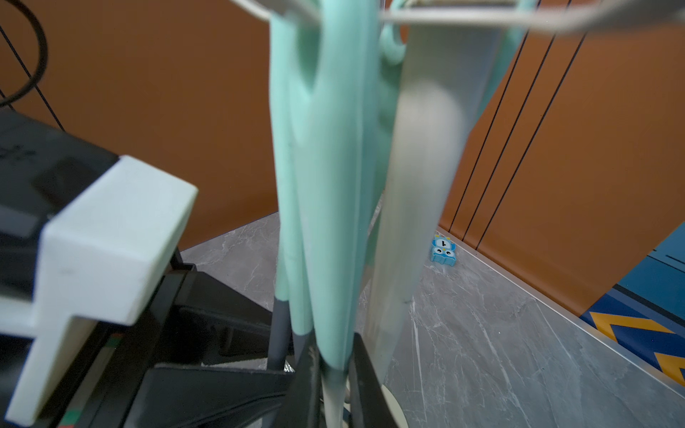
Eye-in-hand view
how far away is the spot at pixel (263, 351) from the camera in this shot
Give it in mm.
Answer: 134 mm, roughly.
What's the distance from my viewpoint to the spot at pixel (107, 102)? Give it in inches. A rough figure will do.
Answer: Maybe 15 in.
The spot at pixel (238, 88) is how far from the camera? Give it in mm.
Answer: I'd estimate 499 mm.
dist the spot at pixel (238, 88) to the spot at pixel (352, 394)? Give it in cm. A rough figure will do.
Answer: Around 55 cm, point to point.
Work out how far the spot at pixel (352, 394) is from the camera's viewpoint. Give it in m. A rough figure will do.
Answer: The camera is 0.07 m from the spot at pixel (352, 394).
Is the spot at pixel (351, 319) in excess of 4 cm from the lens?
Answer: Yep
